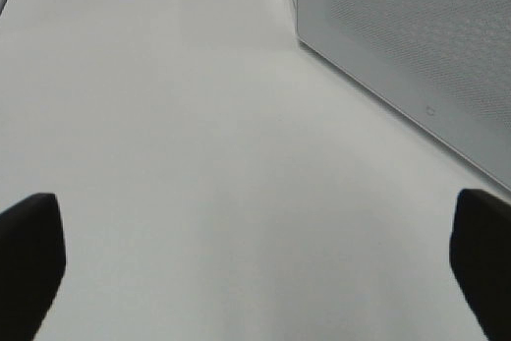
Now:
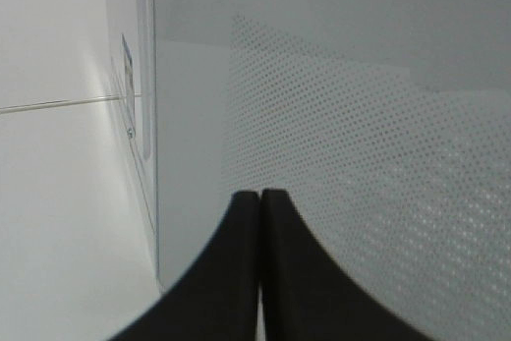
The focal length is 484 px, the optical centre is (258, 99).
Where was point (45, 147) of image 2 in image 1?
out of view
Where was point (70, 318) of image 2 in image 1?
[250, 50]
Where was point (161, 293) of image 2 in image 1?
[299, 44]
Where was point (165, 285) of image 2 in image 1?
[301, 40]
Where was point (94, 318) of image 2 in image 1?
[262, 51]
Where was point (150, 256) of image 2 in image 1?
[294, 28]
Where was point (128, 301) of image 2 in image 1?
[280, 46]
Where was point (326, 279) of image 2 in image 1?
on the gripper
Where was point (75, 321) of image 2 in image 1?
[252, 51]
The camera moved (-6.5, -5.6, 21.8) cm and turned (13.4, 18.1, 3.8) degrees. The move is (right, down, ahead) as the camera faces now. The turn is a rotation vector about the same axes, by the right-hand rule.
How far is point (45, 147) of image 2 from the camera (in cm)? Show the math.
Same point in image 1: out of view, so can't triangulate
Depth by eye ≈ 42.0 cm
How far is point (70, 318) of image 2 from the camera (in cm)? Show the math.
Same point in image 1: (250, 50)
Lens distortion: small
Corrected for the turn = (250, 50) rotated by (-13.4, -18.1, -3.8) degrees = (90, 171)
Disparity in y = 171 - 318 = -147 px
Pixels from centre = 171 - 99 = 72 px
Depth = (focal length × move down - pixels from centre × move ahead) / disparity = (484 × (-5.6) - 72 × 21.8) / (-147) = (-2710.4 - 1569.6) / (-147) = -4280 / (-147) = 29.1 cm
